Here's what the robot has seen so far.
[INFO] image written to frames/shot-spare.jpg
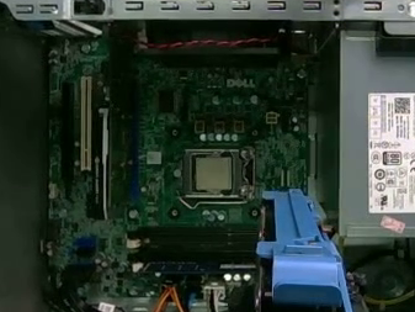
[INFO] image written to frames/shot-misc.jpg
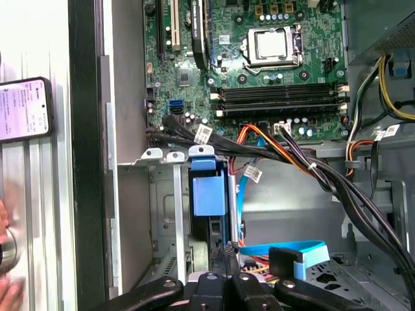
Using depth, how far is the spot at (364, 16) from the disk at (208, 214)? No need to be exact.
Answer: 28 centimetres
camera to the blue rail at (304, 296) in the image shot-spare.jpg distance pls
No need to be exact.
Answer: 13 centimetres
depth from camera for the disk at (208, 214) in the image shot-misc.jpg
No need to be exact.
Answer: 17 centimetres
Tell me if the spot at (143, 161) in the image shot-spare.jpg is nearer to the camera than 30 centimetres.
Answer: no
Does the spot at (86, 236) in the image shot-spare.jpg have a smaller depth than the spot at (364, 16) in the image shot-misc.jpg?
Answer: no
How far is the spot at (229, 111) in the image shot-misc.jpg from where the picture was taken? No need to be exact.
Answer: 28 centimetres
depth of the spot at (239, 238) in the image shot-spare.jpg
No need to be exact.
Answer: 46 centimetres
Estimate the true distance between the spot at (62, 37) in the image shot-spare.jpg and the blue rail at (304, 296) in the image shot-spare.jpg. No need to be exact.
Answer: 40 centimetres
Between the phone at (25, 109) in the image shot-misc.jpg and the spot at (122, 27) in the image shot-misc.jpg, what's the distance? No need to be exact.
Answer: 19 centimetres
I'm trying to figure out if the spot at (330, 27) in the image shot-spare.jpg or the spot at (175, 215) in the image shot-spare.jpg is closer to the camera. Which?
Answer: the spot at (330, 27) in the image shot-spare.jpg
